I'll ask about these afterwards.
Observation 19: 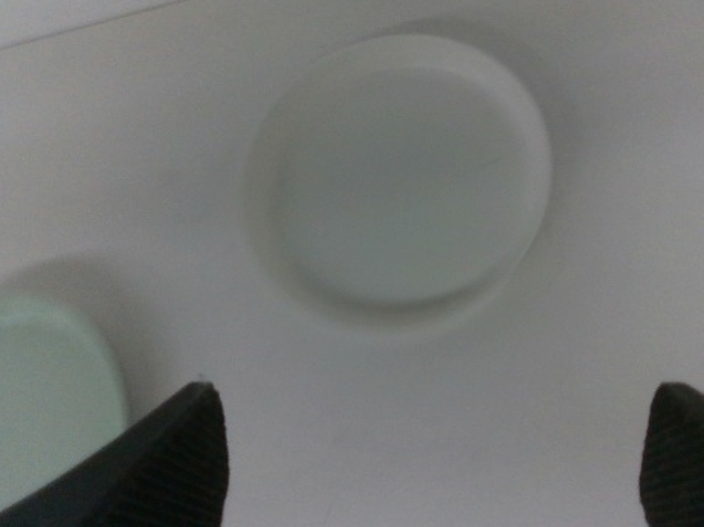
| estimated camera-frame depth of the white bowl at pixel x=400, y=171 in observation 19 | 416 millimetres |
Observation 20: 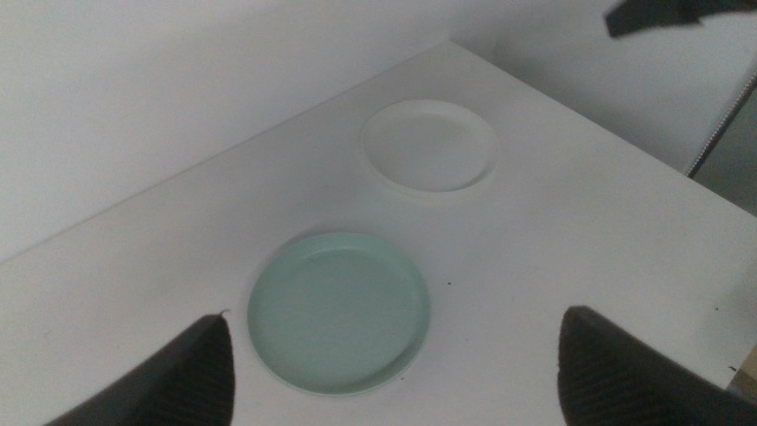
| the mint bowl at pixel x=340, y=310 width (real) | 188 millimetres |
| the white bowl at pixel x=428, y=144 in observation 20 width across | 182 millimetres |
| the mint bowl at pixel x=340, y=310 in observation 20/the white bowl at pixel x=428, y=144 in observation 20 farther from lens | the white bowl |
